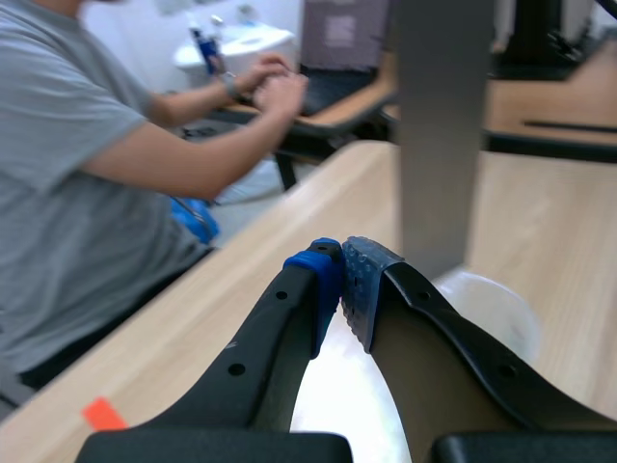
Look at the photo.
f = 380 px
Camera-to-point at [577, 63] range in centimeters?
70.1 centimeters.

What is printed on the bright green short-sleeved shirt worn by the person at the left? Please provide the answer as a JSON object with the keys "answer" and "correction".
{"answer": null, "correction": "The short-sleeved shirt worn by the person at the left is grey, not bright green, and no print is discernible on it."}

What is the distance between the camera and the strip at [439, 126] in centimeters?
13.4 centimeters.

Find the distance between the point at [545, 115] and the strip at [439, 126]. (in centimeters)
56.7 centimeters.

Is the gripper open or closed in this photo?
The gripper is closed, with the tips of its jaws meeting.

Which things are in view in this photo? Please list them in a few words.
Gripper, seated person, wooden tables, laptop, grey vertical panel, white objects, orange-red marker.

